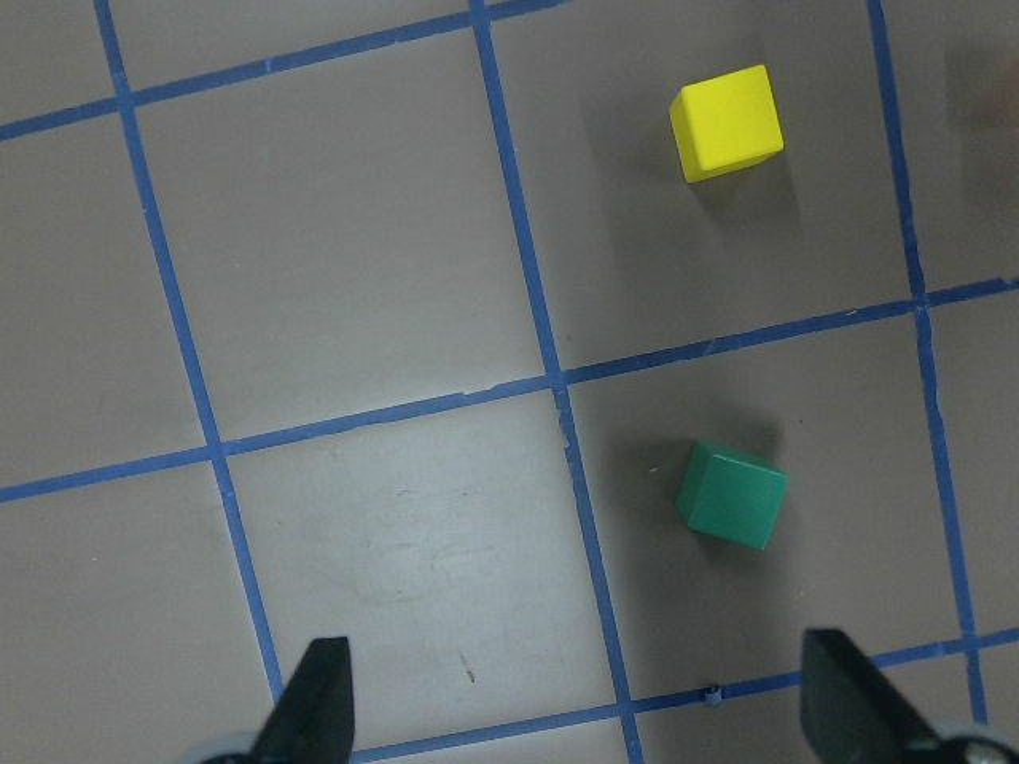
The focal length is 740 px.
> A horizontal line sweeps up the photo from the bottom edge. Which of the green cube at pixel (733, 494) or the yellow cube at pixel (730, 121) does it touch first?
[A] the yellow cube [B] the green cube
B
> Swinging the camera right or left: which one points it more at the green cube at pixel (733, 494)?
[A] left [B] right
B
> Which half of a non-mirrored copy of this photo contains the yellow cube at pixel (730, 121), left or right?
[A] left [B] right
B
